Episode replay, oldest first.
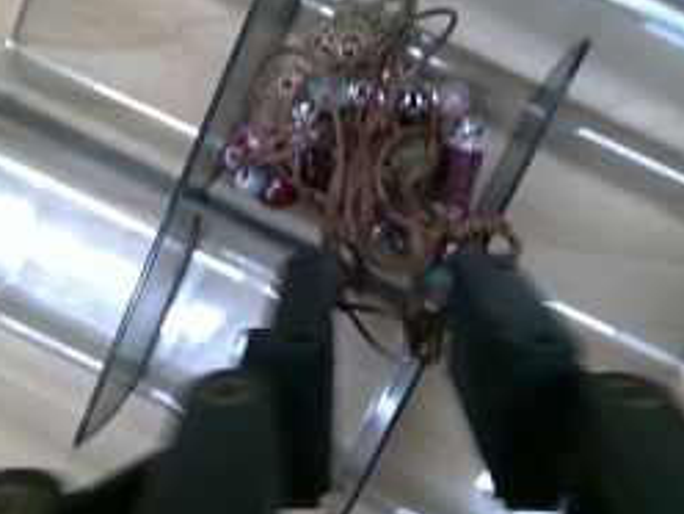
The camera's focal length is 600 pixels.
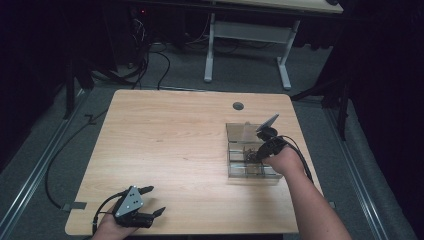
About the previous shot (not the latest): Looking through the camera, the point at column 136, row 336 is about 150mm away.
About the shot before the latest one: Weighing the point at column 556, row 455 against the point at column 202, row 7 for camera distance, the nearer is the point at column 556, row 455.
